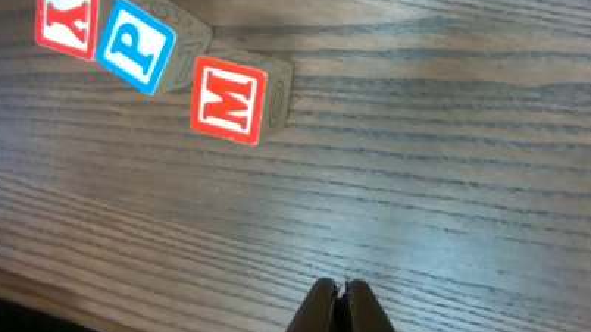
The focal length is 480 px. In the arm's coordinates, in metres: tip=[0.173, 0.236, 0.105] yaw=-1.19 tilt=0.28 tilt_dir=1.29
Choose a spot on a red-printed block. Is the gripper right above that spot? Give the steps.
Red-printed block: pixel (243, 80)
Where the gripper would land: (399, 146)
Offset right in the picture ≈ -0.057 m
Offset up in the picture ≈ 0.030 m
Picture right, in the arm's axes = (cos(yaw), sin(yaw)) = (cos(-1.19), sin(-1.19)) = (0.372, -0.928)
Picture up, in the arm's axes = (-sin(yaw), cos(yaw)) = (0.928, 0.372)
Move = offset right × picture right + offset up × picture up = -0.057 × (0.372, -0.928) + 0.030 × (0.928, 0.372) = (0.007, 0.064) m
New position = tip + move = (0.173, 0.236) + (0.007, 0.064) = (0.180, 0.300) m
Distance to move = √(0.007² + 0.064²) = 0.064 m
Lined up (within 0.02 m)? 0.064 ≥ 0.02, so no
